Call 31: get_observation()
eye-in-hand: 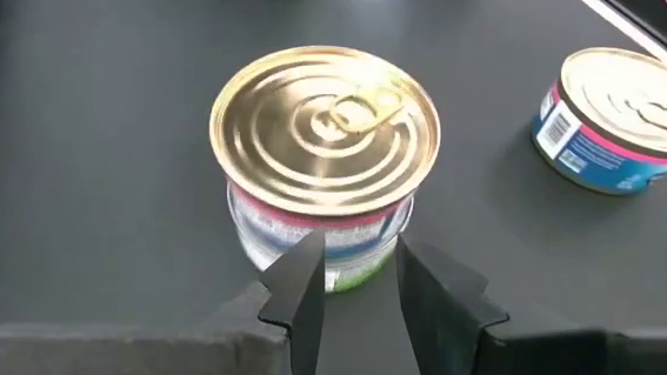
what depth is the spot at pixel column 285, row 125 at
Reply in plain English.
About 145 mm from the camera.
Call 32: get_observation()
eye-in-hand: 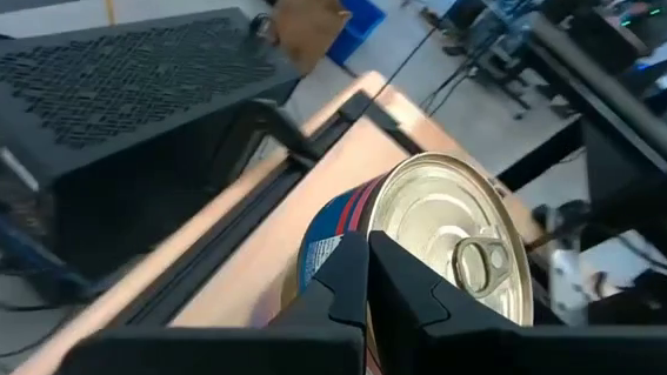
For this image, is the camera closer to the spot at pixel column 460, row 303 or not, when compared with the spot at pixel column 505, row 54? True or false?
True
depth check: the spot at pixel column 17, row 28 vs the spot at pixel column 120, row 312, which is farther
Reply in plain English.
The spot at pixel column 17, row 28, I'd say.
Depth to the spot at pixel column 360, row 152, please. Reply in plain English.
316 mm from the camera.
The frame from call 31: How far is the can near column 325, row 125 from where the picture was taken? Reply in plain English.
Depth: 148 mm.
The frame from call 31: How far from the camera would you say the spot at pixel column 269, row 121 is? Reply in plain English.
Around 144 mm.
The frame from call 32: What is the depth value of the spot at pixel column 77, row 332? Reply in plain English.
189 mm.
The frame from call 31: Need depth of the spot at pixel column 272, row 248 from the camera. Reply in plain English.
Roughly 151 mm from the viewpoint.
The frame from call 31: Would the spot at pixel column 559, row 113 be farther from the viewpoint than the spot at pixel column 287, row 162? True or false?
True
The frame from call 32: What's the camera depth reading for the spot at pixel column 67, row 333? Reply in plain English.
Estimated at 187 mm.
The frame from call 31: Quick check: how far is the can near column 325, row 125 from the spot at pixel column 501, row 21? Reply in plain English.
Close to 267 mm.
